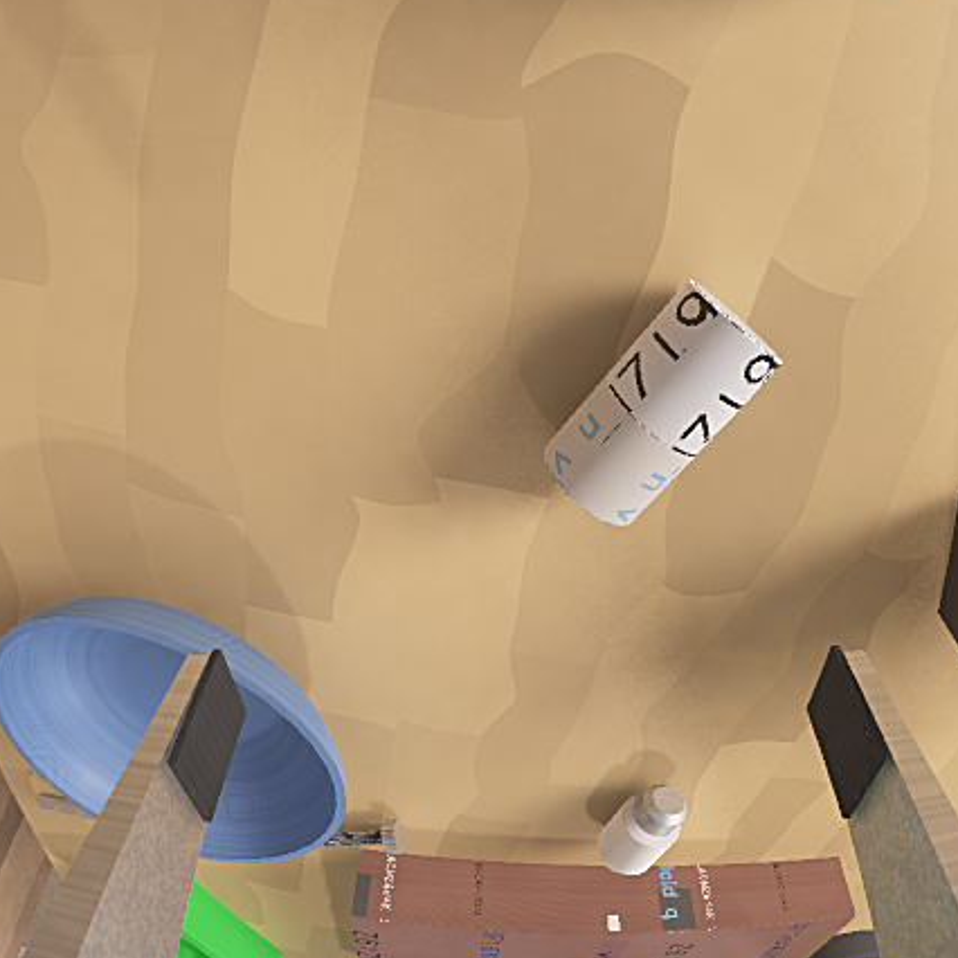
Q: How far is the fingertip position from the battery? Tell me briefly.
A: Around 6.2 cm, I'd say.
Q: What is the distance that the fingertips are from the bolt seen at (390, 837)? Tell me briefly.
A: About 18.1 cm.
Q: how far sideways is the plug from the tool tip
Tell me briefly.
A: From here, 4.3 cm right.
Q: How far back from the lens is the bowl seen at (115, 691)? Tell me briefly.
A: Around 21.6 cm.
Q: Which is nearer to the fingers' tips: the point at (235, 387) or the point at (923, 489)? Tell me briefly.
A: Looks like the point at (235, 387).
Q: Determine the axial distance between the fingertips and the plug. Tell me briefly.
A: Looks like 5.6 cm.
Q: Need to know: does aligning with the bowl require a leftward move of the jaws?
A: yes
